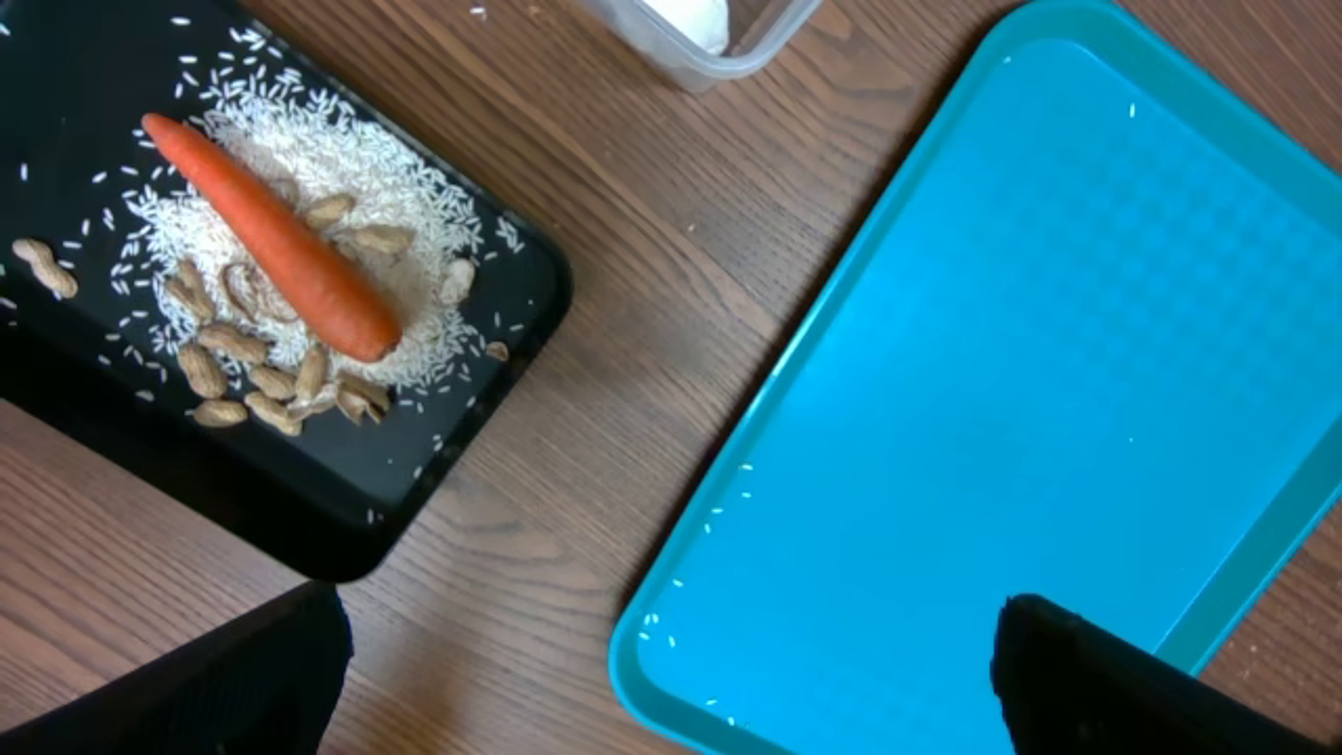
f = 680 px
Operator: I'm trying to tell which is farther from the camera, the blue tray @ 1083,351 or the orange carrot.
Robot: blue tray
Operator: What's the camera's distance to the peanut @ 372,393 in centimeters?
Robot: 32
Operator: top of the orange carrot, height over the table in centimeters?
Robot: 4
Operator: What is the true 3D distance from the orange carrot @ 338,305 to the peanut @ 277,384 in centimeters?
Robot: 6
